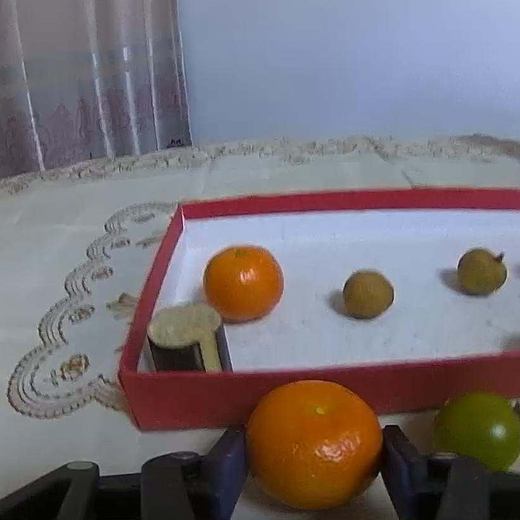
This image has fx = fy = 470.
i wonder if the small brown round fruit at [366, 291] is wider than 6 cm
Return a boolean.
False

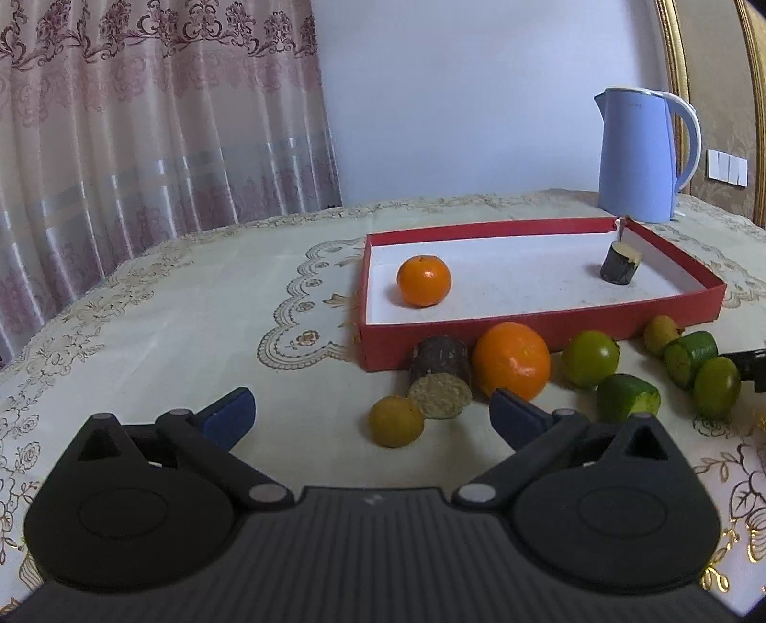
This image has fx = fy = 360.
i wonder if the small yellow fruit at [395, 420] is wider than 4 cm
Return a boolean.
False

